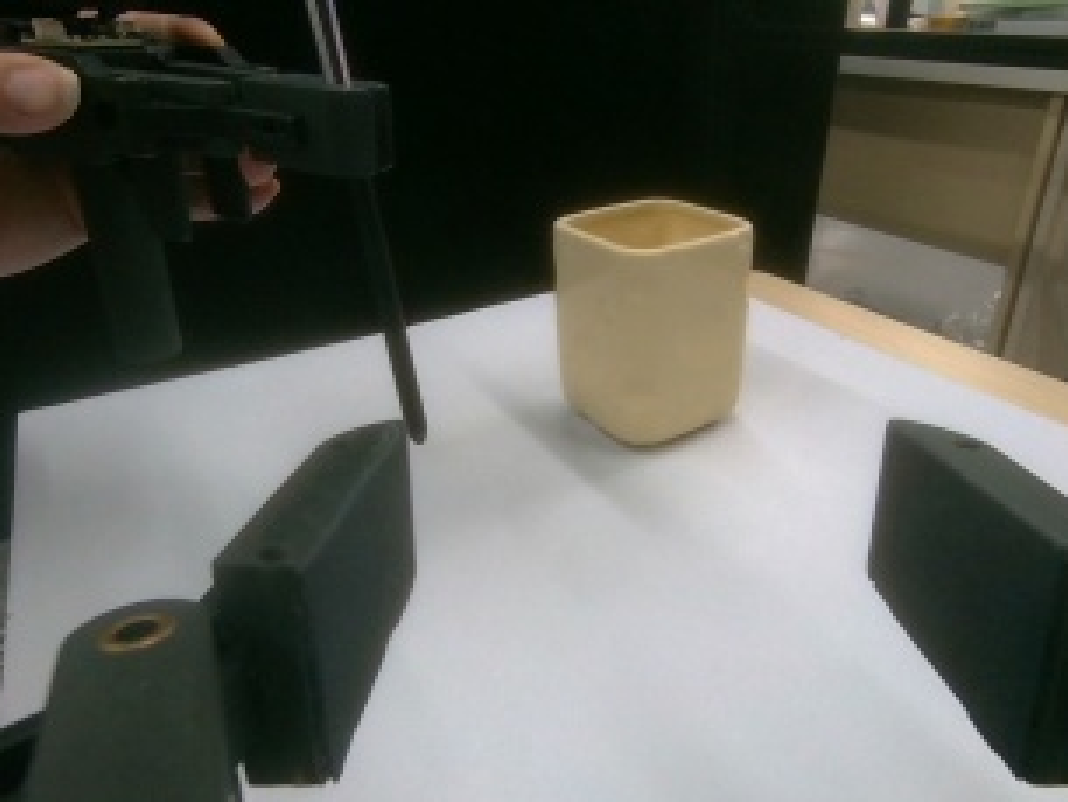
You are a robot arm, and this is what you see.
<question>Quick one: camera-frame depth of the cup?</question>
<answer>Approximately 351 mm.</answer>
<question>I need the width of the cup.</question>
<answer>Approximately 97 mm.</answer>
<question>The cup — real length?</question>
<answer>Approximately 139 mm.</answer>
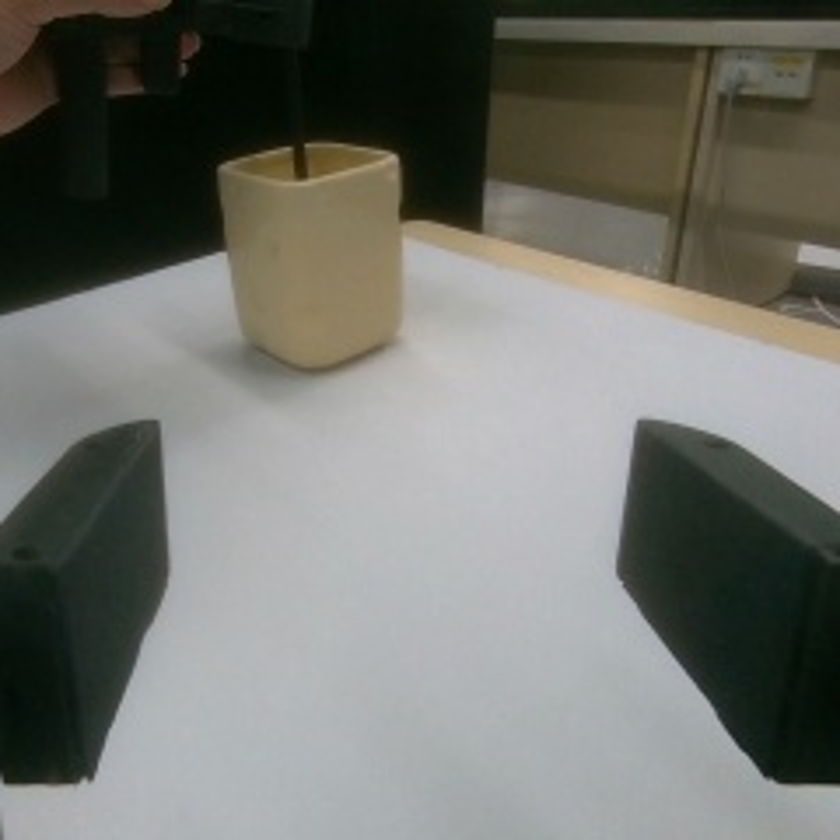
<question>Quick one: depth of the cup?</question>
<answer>Approximately 397 mm.</answer>
